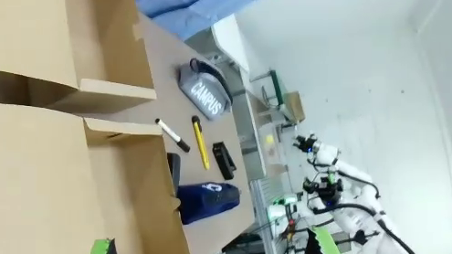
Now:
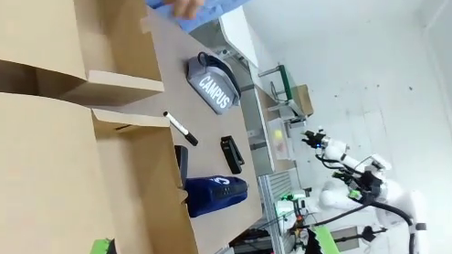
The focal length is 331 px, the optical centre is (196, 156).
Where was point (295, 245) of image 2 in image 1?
[287, 249]
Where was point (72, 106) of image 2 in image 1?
[64, 115]
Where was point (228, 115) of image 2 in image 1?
[220, 121]
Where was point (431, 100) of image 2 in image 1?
[423, 104]
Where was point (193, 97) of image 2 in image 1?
[185, 104]
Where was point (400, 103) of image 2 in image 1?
[391, 107]
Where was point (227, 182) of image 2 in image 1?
[220, 188]
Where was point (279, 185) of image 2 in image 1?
[271, 189]
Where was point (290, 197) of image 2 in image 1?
[282, 202]
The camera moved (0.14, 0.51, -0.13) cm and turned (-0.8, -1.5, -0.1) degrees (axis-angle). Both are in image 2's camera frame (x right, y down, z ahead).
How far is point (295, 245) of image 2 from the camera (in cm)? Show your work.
In image 1: (287, 249)
Lens distortion: too large to triangulate
Depth ≈ 241.5 cm
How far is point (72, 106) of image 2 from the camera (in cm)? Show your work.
In image 1: (64, 115)
Lens distortion: too large to triangulate
Depth ≈ 31.6 cm
